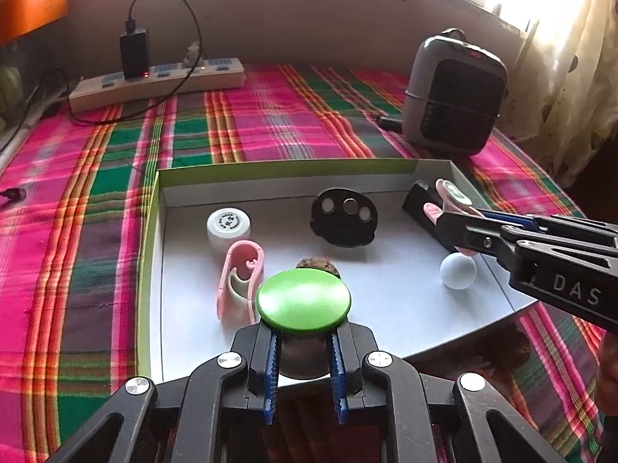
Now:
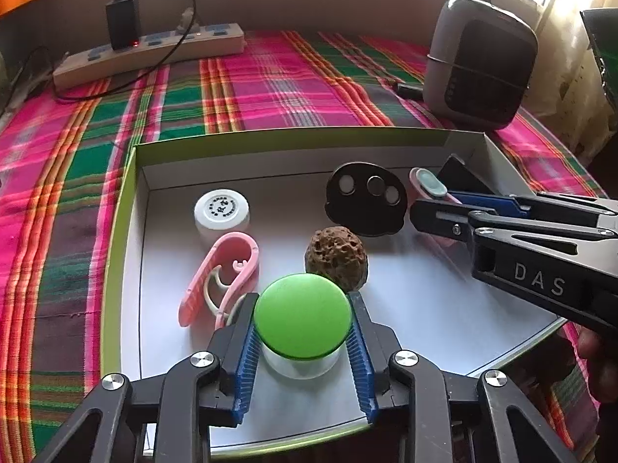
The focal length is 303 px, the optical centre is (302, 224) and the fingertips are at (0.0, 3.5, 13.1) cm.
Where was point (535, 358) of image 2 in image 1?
[486, 343]
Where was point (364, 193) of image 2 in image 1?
[341, 213]
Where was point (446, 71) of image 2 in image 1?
[422, 106]
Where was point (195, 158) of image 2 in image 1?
[206, 183]
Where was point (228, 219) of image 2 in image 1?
[234, 231]
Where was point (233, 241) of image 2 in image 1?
[244, 247]
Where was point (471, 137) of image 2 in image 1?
[439, 164]
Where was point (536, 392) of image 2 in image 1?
[494, 376]
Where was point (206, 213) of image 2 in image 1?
[216, 226]
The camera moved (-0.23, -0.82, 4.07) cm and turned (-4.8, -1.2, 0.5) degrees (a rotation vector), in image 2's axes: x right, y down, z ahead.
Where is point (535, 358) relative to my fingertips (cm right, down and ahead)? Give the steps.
Match in image 1: (486, 343)
Lens distortion: too large to triangulate
Depth by eye ≈ 11.1 cm
Right of the camera ≈ 12.1 cm
Down from the camera ≈ 6.9 cm
Offset = (right, down, depth) − fingertips = (12.1, 6.9, 11.1) − (0.0, 3.5, 13.1) = (12.1, 3.4, -2.0) cm
Is that point where the fingertips would close? no
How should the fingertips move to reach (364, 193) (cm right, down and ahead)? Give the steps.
Match in image 1: (341, 213)
Lens distortion: too large to triangulate
Depth by eye ≈ 15.8 cm
Right of the camera = (x − centre x) × depth / focal length = (364 − 302) × 15.8 / 303 = 3.2 cm
Down from the camera = (y − centre y) × depth / focal length = (193 − 224) × 15.8 / 303 = -1.6 cm
Offset = (right, down, depth) − fingertips = (3.2, -1.6, 15.8) − (0.0, 3.5, 13.1) = (3.2, -5.1, 2.7) cm
Is that point where the fingertips would close? no
